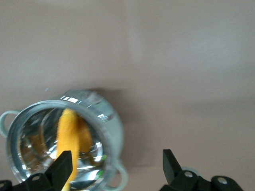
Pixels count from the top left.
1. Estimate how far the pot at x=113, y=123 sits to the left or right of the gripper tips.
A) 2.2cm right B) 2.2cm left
B
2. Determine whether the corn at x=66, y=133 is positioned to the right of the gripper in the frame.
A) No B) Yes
A
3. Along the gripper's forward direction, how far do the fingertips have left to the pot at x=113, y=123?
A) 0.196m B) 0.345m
A
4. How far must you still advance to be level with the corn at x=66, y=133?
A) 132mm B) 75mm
A
